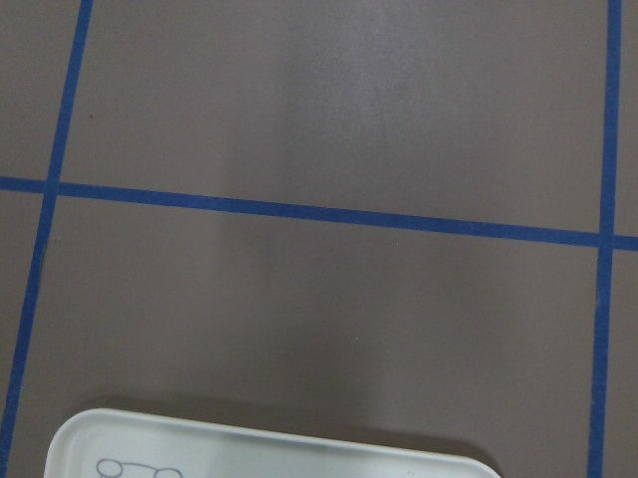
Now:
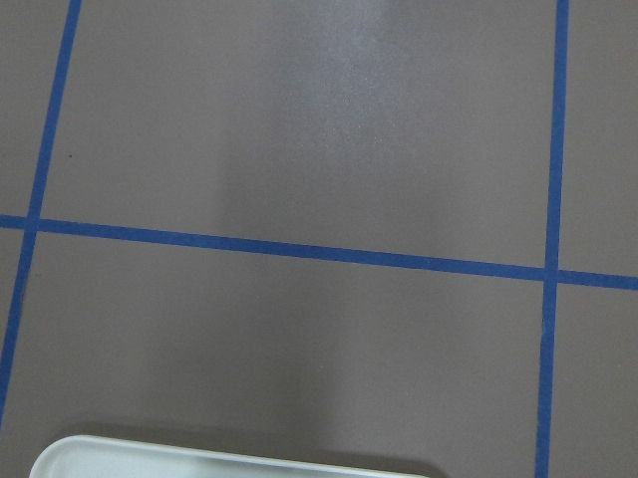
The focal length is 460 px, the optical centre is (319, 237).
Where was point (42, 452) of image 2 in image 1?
[61, 426]
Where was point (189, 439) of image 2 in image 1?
[216, 414]
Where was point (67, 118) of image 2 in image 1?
[86, 77]
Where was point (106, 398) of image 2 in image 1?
[128, 370]
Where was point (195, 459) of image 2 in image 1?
[222, 435]
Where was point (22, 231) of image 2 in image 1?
[41, 195]
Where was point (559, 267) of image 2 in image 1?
[615, 232]
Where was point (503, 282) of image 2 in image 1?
[554, 248]
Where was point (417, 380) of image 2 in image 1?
[459, 354]
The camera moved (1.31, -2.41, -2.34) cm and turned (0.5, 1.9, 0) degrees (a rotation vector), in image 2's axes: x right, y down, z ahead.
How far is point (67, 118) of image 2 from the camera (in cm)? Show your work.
Same point in image 1: (86, 77)
Lens distortion: small
With the camera's turn undone = (86, 77) rotated by (-0.5, -1.9, 0) degrees = (67, 79)
Disparity in y = 79 - 118 = -39 px
Pixels from centre = 79 - 237 = -158 px
Depth = (focal length * move down - pixels from centre * move ahead) / disparity = (460 * (-2.41) - (-158) * (-2.34)) / (-39) = (-1108.6 - 369.72) / (-39) = -1478.32 / (-39) = 37.9 cm
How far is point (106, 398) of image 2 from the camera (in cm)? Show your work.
Same point in image 1: (128, 370)
Lens distortion: small
With the camera's turn undone = (128, 370) rotated by (-0.5, -1.9, 0) degrees = (109, 376)
Disparity in y = 376 - 398 = -22 px
Pixels from centre = 376 - 237 = 139 px
Depth = (focal length * move down - pixels from centre * move ahead) / disparity = (460 * (-2.41) - 139 * (-2.34)) / (-22) = (-1108.6 - (-325.26)) / (-22) = -783.34 / (-22) = 35.6 cm
